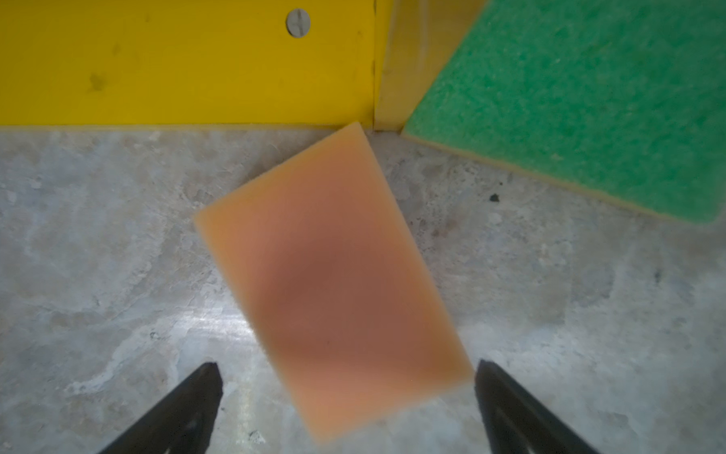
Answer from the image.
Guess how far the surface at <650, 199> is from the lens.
4.3 in
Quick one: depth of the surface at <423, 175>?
4.9 in
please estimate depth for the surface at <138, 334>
5.4 in
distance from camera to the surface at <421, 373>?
4.1 in
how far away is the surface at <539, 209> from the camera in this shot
4.9 in
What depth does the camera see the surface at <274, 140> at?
4.8 in
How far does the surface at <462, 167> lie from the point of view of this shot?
4.8 in
